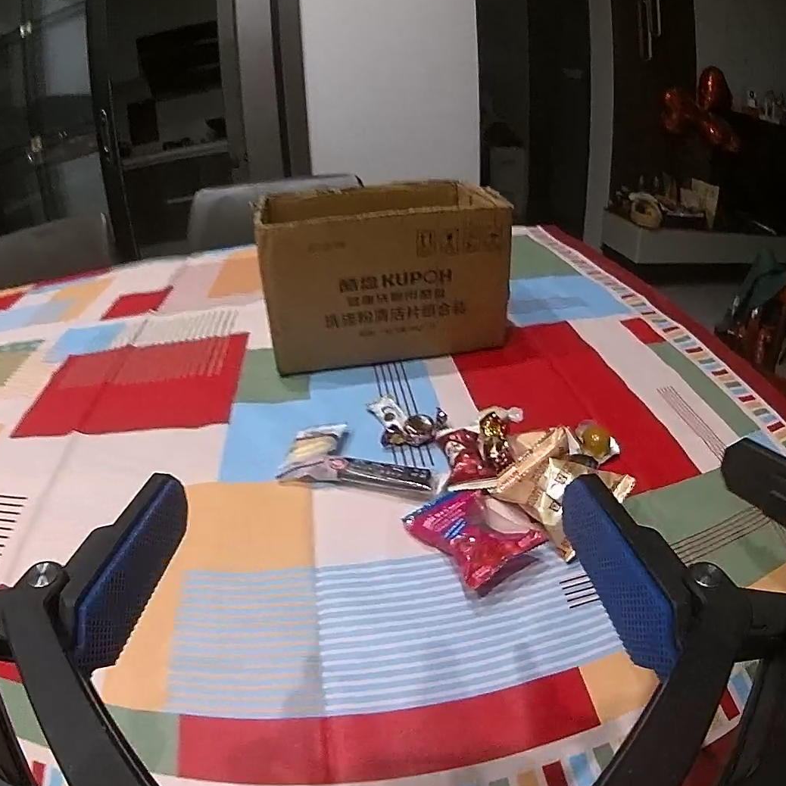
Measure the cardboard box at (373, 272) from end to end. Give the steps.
True size ~ 22.6 cm
Edges: (263, 286), (510, 256)
Apparent size = sqrt((510 - 263)**2 + (286 - 256)**2) = 249 px
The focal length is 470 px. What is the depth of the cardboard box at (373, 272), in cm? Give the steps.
Depth = focal length * true size / apparent size = 470 * 22.6 / 249 = 42.7 cm
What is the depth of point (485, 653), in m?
0.203
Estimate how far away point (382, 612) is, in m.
0.230
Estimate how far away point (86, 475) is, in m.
0.327
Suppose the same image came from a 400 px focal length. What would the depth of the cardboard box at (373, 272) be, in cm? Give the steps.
Depth = focal length * true size / apparent size = 400 * 22.6 / 249 = 36.3 cm
